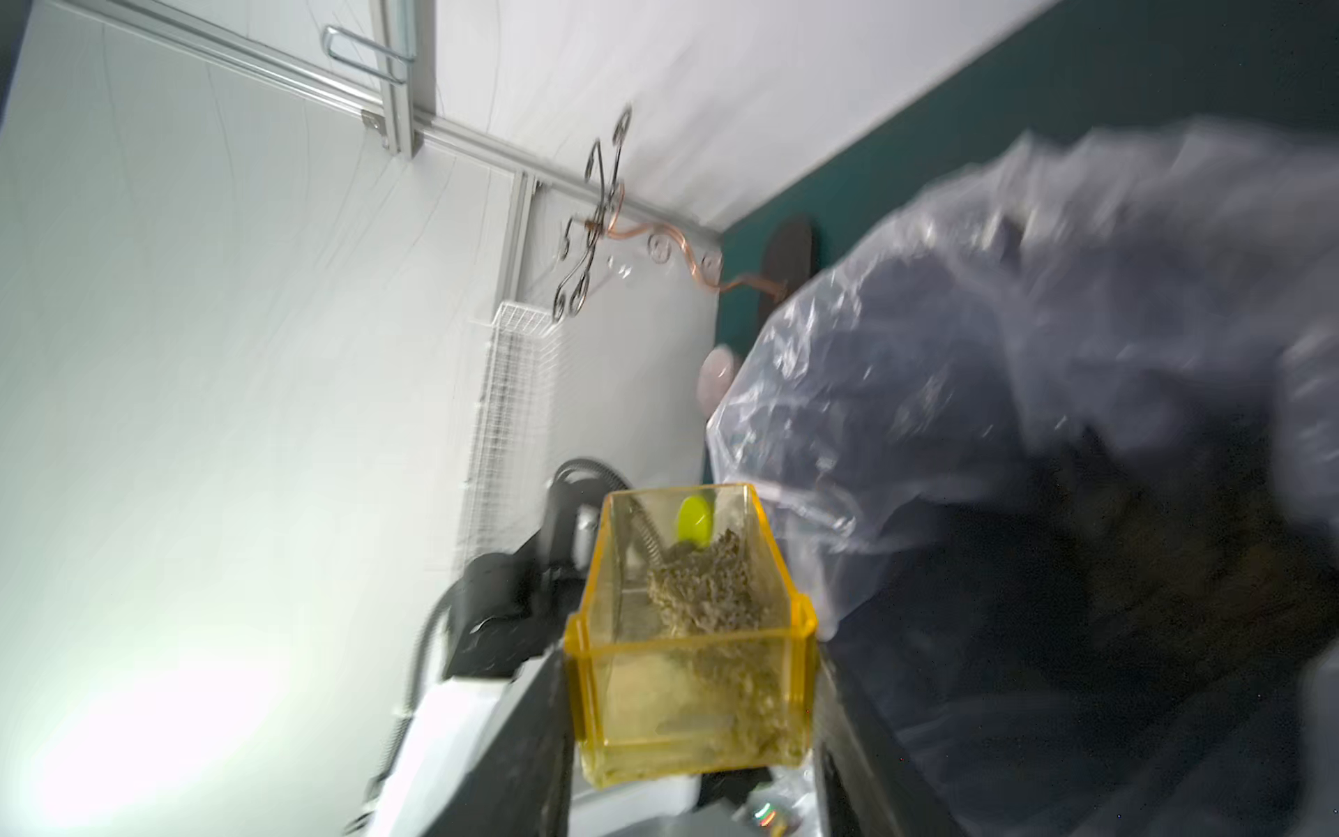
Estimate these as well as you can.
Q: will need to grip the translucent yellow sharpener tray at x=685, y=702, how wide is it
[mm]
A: approx. 47 millimeters
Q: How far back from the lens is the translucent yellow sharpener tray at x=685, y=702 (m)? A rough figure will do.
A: approx. 0.09 meters
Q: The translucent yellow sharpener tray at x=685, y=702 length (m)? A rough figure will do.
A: approx. 0.07 meters
